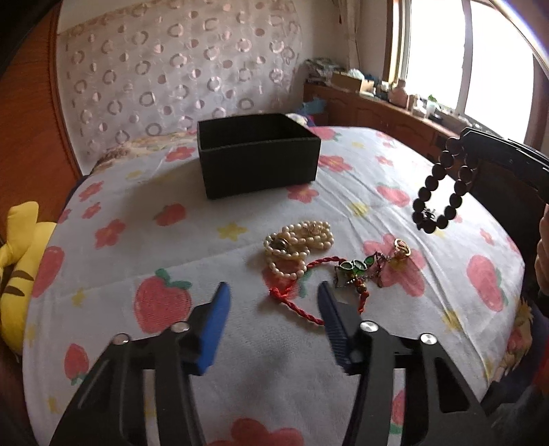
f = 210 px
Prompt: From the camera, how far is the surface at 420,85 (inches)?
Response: It's about 46.6 inches away.

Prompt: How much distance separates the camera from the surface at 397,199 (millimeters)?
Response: Depth: 230 millimeters.

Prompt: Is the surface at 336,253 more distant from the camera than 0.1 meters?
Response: yep

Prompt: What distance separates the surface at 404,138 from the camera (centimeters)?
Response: The camera is 112.9 centimeters from the surface at 404,138.

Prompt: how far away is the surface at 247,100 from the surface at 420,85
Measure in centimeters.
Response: It comes to 166.9 centimeters.

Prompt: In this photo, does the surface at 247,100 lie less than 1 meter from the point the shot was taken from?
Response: nope

